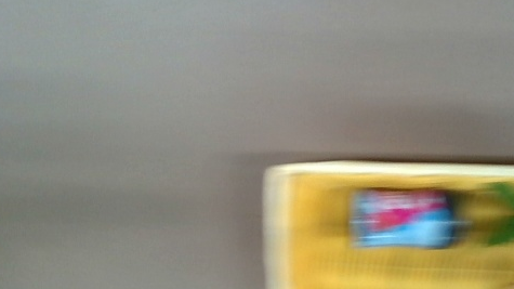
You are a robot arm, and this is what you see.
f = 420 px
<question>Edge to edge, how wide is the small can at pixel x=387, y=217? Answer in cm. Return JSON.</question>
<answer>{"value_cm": 4.2}</answer>
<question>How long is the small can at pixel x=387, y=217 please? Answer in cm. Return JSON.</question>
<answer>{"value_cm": 7.7}</answer>
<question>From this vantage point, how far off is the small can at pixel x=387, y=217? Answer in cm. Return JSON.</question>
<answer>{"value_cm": 31.2}</answer>
